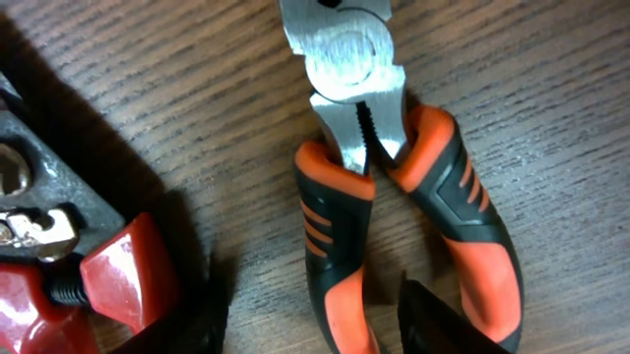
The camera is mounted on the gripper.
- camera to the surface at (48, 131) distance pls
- 67mm.
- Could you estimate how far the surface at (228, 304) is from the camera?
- 99mm.
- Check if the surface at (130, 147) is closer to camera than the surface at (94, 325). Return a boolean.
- True
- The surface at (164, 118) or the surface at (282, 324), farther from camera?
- The surface at (282, 324).
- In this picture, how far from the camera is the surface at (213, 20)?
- 67mm.
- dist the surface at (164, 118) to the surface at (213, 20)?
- 25mm.
